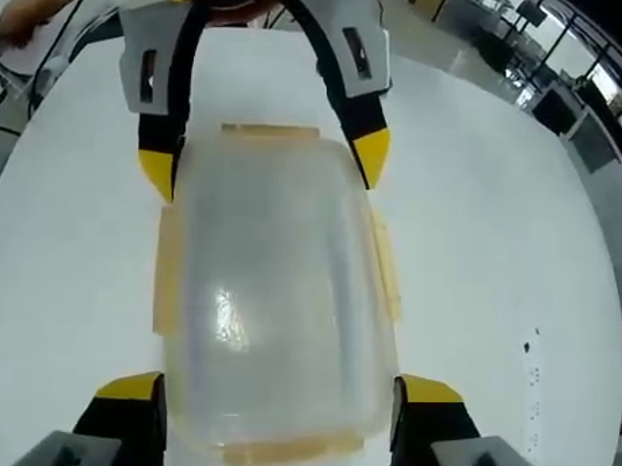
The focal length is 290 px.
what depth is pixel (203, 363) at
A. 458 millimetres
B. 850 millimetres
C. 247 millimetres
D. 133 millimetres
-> D.
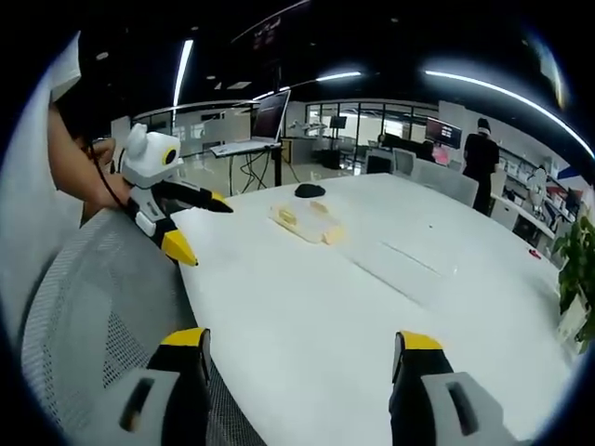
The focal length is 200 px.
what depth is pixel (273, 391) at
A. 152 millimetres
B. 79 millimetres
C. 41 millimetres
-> A.
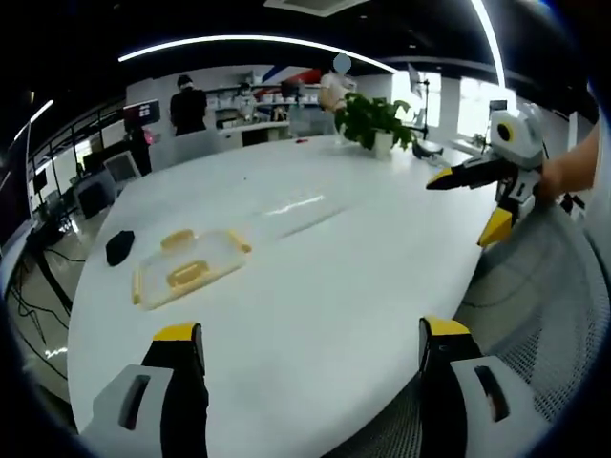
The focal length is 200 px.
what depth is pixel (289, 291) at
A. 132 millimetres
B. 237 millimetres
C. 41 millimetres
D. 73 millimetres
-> B.
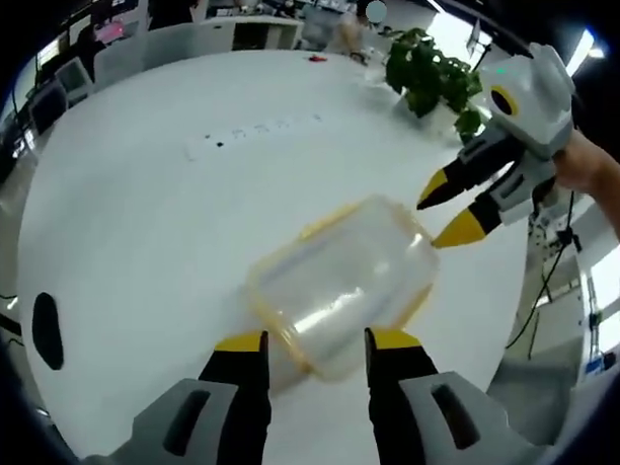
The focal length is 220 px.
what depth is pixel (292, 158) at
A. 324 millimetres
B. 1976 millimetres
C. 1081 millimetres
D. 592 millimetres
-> A.
